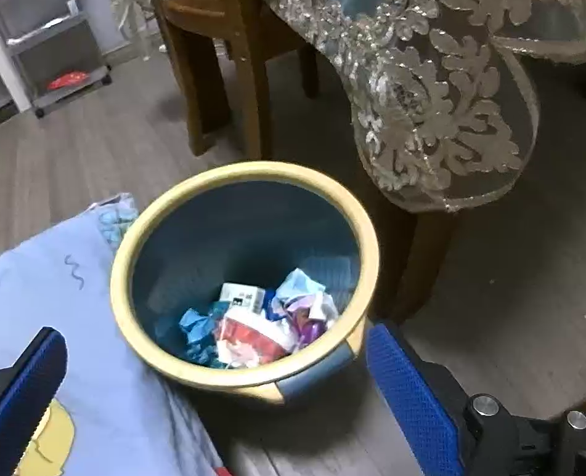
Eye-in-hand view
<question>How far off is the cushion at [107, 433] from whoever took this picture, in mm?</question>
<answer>269mm</answer>
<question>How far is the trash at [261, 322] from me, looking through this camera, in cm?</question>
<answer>48cm</answer>
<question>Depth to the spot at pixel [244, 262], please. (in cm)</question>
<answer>53cm</answer>
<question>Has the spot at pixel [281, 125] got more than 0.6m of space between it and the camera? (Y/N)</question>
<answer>Y</answer>
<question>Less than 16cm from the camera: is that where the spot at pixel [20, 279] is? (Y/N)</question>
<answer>N</answer>
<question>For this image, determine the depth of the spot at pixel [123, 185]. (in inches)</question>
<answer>34in</answer>
